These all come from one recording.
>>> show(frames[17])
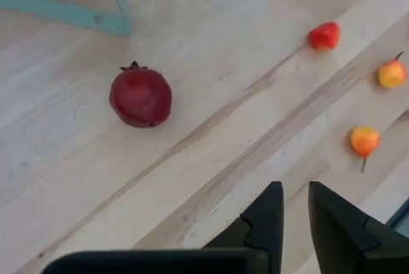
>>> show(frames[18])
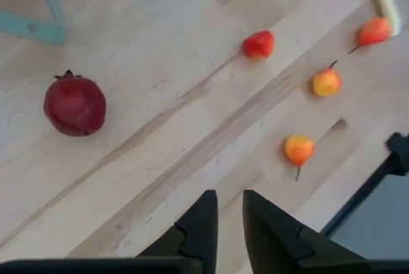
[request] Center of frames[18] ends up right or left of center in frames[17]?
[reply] Right.
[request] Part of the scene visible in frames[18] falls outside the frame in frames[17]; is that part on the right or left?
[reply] Right.
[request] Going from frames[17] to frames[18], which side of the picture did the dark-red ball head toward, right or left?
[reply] Left.
